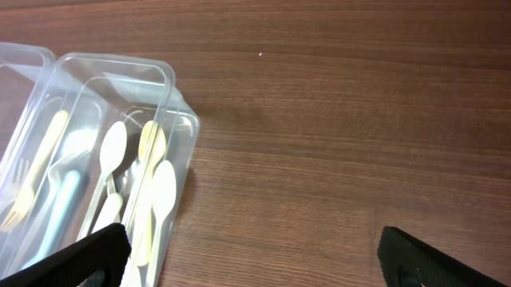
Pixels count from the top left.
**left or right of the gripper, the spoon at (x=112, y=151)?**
left

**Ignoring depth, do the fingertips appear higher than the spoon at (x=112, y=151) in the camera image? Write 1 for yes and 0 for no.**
0

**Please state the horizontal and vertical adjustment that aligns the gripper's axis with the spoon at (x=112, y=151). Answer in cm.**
16.7 centimetres left / 6.5 centimetres down

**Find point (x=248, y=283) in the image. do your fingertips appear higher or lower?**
higher

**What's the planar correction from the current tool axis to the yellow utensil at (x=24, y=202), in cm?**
28.4 centimetres left / 12.8 centimetres down

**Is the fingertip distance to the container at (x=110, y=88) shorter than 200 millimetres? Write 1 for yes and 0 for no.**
0

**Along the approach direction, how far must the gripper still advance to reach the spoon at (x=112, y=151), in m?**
0.199 metres

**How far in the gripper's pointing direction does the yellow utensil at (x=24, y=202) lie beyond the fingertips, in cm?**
18.4 centimetres

